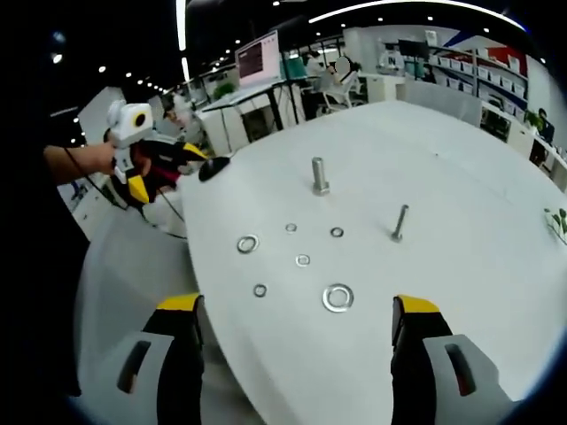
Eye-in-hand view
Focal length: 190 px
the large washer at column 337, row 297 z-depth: 19.4 cm
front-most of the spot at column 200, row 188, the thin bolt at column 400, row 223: the thin bolt at column 400, row 223
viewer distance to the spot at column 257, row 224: 30.7 cm
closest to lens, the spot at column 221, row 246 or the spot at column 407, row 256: the spot at column 407, row 256
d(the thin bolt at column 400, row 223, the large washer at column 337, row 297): 11.9 cm
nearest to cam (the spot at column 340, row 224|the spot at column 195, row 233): the spot at column 340, row 224
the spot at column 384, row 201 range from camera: 28.3 cm
